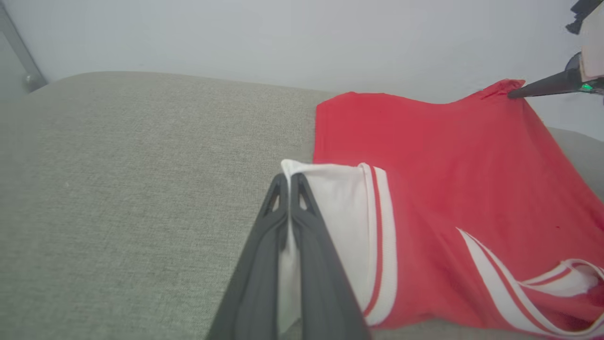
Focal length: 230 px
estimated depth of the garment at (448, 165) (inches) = 10.1
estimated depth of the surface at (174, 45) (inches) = 20.5
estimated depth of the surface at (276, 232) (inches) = 2.8
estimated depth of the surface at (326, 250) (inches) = 2.6
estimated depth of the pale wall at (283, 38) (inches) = 20.0
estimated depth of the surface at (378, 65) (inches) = 21.3
